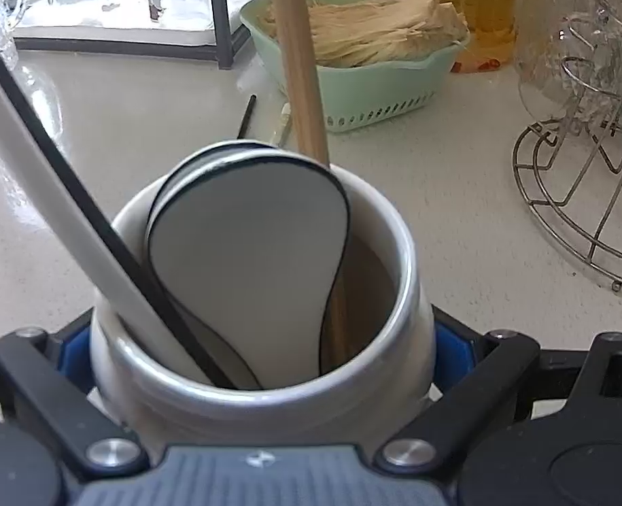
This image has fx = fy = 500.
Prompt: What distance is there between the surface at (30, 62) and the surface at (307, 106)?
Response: About 438 mm, straight-line.

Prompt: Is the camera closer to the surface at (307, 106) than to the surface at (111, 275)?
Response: No.

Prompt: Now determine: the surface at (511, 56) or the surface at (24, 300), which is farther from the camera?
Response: My answer is the surface at (511, 56).

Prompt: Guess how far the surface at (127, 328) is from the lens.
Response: Roughly 82 mm from the viewpoint.

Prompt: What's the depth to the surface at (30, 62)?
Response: Looks like 409 mm.

